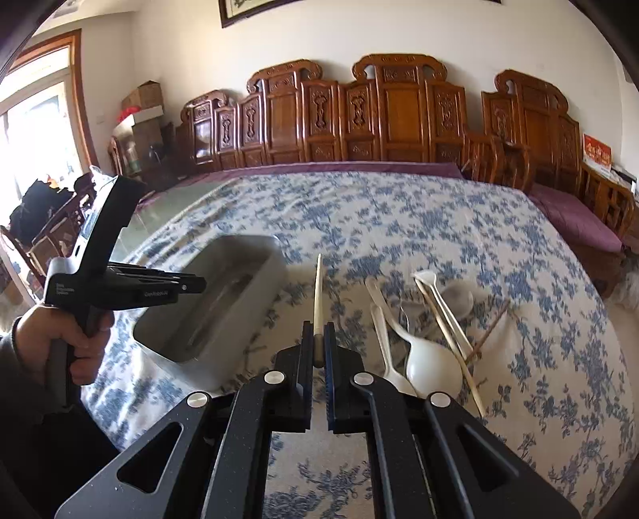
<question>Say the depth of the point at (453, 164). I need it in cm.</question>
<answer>104.0 centimeters</answer>
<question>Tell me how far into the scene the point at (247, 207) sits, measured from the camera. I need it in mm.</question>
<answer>580 millimeters</answer>
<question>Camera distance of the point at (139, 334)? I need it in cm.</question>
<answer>22.4 centimeters</answer>
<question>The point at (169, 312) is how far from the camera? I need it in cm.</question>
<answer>27.4 centimeters</answer>
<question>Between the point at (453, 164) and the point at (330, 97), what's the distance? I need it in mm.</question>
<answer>774 millimeters</answer>
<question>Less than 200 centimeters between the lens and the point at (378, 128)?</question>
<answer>yes</answer>
